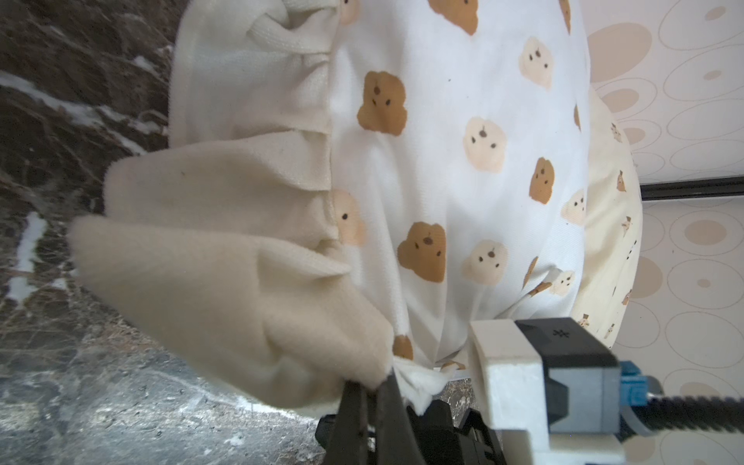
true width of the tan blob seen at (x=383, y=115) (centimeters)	2.1
